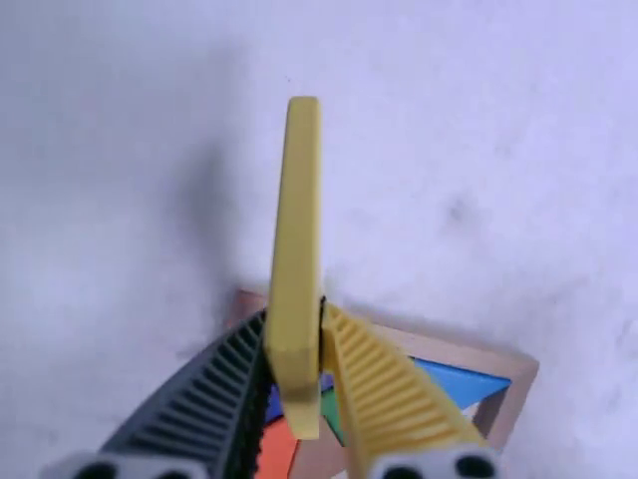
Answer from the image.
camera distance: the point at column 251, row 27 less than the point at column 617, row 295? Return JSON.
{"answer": true}

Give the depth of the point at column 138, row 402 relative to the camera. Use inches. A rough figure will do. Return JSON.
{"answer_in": 7}

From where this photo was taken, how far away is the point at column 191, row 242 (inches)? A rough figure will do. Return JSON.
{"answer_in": 6}

